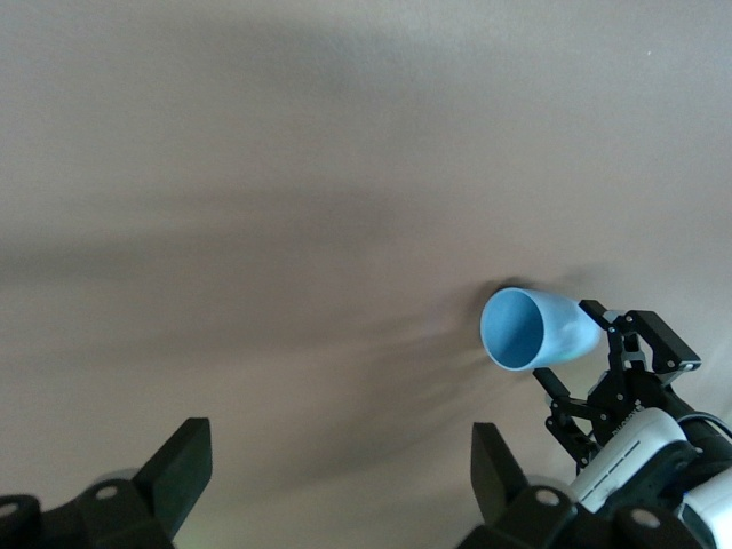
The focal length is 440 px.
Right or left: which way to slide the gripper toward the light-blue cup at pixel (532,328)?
Right.
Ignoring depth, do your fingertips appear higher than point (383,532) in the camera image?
Yes.
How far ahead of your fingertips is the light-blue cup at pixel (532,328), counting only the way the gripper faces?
29.7cm.
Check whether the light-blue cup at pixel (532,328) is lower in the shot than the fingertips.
No.
